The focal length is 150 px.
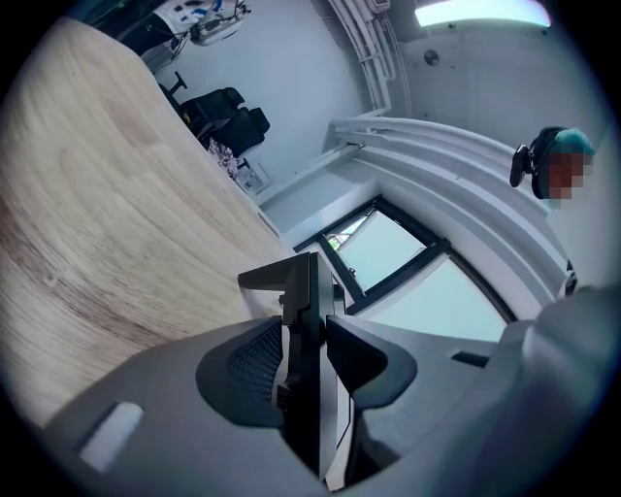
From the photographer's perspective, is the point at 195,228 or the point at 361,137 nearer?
the point at 195,228

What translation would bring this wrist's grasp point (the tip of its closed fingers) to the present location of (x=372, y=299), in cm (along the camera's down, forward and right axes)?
(35.9, 93.3, 47.3)

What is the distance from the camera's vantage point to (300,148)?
6.617 ft

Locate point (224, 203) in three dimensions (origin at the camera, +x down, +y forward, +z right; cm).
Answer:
(-8.0, 24.8, -15.9)

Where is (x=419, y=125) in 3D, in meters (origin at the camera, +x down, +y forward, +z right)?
(-0.942, 0.791, 0.861)

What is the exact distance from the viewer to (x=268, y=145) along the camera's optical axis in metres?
1.828

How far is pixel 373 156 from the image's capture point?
1.624 m

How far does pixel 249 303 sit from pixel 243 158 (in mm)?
2048

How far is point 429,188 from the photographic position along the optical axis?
1.075 m

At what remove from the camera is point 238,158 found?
1.649m

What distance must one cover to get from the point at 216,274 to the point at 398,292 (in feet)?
4.122

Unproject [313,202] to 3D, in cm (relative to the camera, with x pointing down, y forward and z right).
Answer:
(-50.9, 167.1, 5.1)

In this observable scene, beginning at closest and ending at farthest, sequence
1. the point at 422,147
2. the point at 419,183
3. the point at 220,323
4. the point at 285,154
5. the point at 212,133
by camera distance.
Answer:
1. the point at 220,323
2. the point at 422,147
3. the point at 419,183
4. the point at 212,133
5. the point at 285,154

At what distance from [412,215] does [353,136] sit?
1280mm

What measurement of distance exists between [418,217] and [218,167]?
1578 mm

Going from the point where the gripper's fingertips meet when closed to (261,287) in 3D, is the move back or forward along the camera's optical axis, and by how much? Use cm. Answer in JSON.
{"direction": "forward", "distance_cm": 4.4}

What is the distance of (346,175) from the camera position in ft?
5.745

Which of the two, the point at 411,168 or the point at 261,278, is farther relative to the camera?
the point at 411,168

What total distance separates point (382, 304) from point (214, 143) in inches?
93.85

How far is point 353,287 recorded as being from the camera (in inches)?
47.19

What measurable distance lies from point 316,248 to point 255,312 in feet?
4.949

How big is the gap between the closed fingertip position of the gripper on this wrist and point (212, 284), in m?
0.103

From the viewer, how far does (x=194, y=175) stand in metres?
0.190

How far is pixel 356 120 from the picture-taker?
1398mm

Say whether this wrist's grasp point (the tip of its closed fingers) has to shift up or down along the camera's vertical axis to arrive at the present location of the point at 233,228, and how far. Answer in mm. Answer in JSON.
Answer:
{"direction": "up", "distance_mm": 83}

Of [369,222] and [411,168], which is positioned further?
[369,222]

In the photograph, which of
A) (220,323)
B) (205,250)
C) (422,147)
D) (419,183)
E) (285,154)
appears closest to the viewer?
(220,323)
